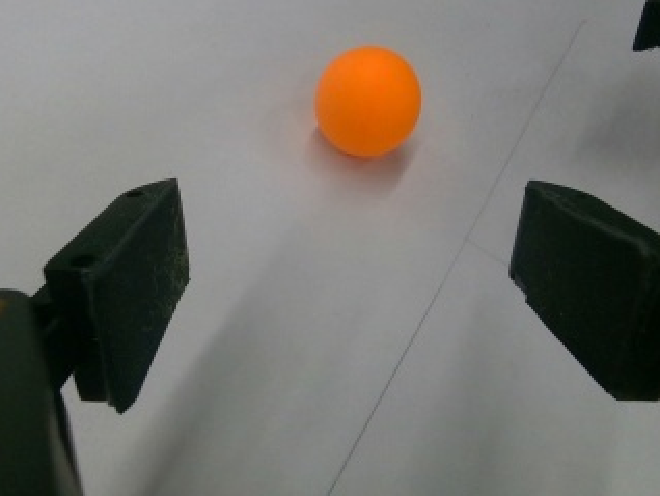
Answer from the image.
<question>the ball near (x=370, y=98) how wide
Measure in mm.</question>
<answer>37 millimeters</answer>
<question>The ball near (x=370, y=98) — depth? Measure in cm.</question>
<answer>15.4 centimeters</answer>
